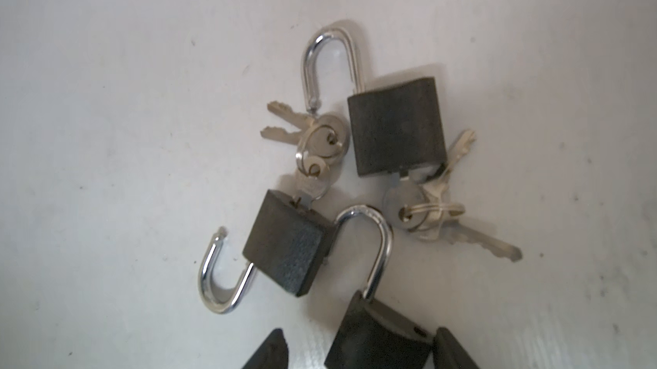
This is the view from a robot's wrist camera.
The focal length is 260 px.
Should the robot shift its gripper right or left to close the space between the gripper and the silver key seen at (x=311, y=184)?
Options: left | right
left
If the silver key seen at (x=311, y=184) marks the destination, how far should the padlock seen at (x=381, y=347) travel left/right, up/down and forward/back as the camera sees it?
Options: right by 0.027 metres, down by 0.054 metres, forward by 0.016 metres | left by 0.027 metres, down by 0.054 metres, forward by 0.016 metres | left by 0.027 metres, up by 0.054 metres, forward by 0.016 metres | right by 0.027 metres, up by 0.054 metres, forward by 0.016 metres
left by 0.027 metres, up by 0.054 metres, forward by 0.016 metres
